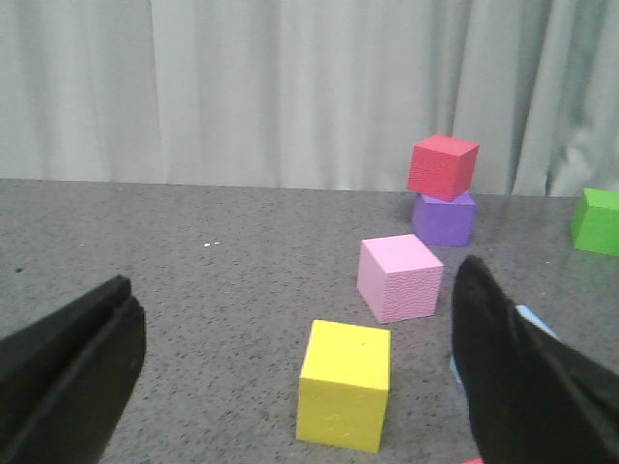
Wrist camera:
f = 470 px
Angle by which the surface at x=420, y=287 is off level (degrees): 89 deg
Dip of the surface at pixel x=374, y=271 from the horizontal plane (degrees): 87 deg
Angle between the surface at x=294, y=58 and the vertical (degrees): 1 deg
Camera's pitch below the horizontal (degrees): 29 deg
